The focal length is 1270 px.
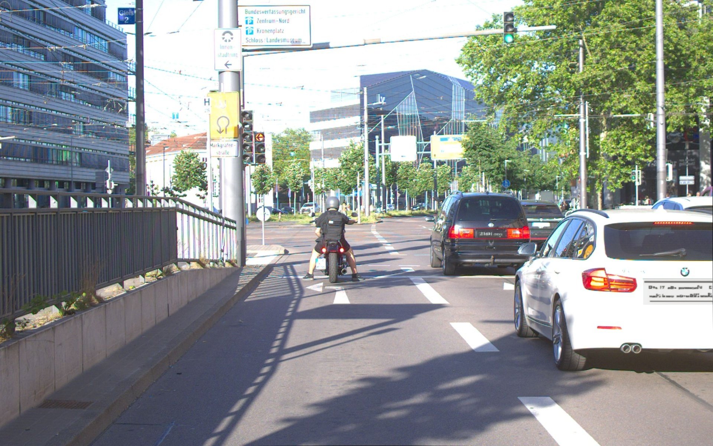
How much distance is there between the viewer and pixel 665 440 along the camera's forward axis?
27.7 ft

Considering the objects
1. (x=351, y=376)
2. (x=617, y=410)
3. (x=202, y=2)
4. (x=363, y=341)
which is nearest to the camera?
(x=617, y=410)

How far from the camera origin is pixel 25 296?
850cm

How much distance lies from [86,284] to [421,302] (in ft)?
30.8

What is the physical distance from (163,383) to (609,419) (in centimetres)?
372

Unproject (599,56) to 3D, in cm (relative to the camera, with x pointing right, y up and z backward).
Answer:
(1517, 991, -7858)

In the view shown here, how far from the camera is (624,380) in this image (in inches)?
431

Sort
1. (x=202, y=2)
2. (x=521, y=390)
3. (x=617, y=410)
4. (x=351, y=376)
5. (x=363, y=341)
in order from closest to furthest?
(x=617, y=410), (x=521, y=390), (x=351, y=376), (x=363, y=341), (x=202, y=2)

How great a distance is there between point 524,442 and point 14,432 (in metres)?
3.22

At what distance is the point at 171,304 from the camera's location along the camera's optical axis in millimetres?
14564

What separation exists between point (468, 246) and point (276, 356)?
41.8 ft

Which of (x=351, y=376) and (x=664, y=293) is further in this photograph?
(x=351, y=376)

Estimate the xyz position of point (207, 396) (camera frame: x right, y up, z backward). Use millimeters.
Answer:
(-1160, -1398, -10075)

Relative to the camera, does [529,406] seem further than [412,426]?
Yes

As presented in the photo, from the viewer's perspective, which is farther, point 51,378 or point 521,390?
point 521,390

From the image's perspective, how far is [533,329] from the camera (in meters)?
14.0

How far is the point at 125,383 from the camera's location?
32.4 ft

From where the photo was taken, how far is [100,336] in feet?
34.1

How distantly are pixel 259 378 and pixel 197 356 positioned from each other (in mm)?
1688

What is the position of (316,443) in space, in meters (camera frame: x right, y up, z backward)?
(-0.24, -1.44, -8.16)

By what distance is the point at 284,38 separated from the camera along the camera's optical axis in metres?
32.4

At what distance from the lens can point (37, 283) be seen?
8640 millimetres

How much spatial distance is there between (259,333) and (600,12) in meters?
68.2
